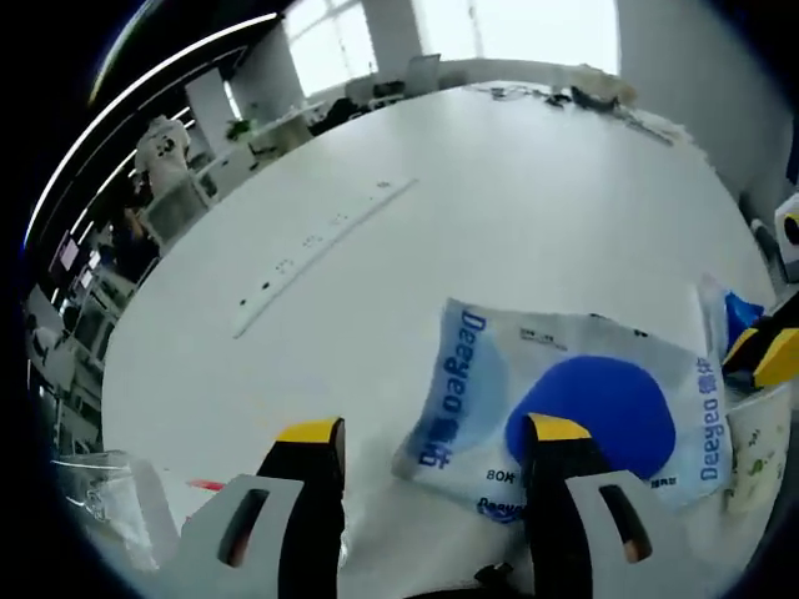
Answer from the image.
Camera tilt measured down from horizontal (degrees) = 49
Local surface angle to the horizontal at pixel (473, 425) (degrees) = 15
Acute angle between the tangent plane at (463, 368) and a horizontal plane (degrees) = 37
